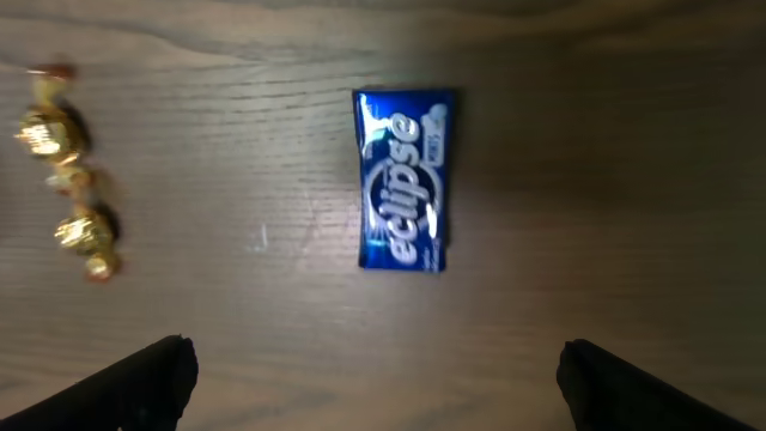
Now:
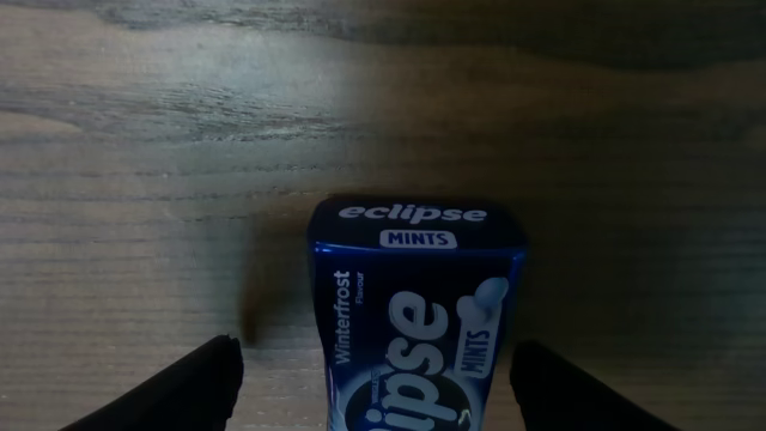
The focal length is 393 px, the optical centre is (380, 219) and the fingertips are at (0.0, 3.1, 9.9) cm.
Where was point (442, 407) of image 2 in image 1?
[420, 187]
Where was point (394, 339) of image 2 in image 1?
[393, 142]
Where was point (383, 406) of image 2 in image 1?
[389, 188]
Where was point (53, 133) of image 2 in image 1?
[235, 62]
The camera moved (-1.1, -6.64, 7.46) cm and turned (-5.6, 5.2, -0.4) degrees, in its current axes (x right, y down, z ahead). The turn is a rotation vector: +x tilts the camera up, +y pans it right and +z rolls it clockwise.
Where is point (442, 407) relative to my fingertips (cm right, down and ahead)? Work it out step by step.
In image 1: (420, 187)
Lens distortion: small
With the camera's turn undone = (420, 187) rotated by (5.6, -5.2, 0.4) degrees = (385, 148)
Parallax in y = 148 − 407 = -259 px
Pixels from centre = 148 − 219 = -71 px
Depth = (focal length × move down − pixels from centre × move ahead) / parallax = (393 × (-6.64) − (-71) × 7.46) / (-259) = (-2609.52 − (-529.66)) / (-259) = -2079.86 / (-259) = 8.0 cm
Right of the camera = (x − centre x) × depth / focal length = (442 − 380) × 8.0 / 393 = 1.3 cm
Down from the camera = (y − centre y) × depth / focal length = (407 − 219) × 8.0 / 393 = 3.8 cm
Offset = (right, down, depth) − fingertips = (1.3, 3.8, 8.0) − (0.0, 3.1, 9.9) = (1.3, 0.7, -1.9) cm
Would the fingertips close on that exact spot? yes
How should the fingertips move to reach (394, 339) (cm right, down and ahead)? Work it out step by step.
In image 1: (393, 142)
Lens distortion: small
With the camera's turn undone = (393, 142) rotated by (5.6, -5.2, 0.4) degrees = (358, 101)
Parallax in y = 101 − 339 = -238 px
Pixels from centre = 101 − 219 = -118 px
Depth = (focal length × move down − pixels from centre × move ahead) / parallax = (393 × (-6.64) − (-118) × 7.46) / (-238) = (-2609.52 − (-880.28)) / (-238) = -1729.24 / (-238) = 7.3 cm
Right of the camera = (x − centre x) × depth / focal length = (394 − 380) × 7.3 / 393 = 0.3 cm
Down from the camera = (y − centre y) × depth / focal length = (339 − 219) × 7.3 / 393 = 2.2 cm
Offset = (right, down, depth) − fingertips = (0.3, 2.2, 7.3) − (0.0, 3.1, 9.9) = (0.3, -0.9, -2.6) cm
Would the fingertips close on that exact spot? no
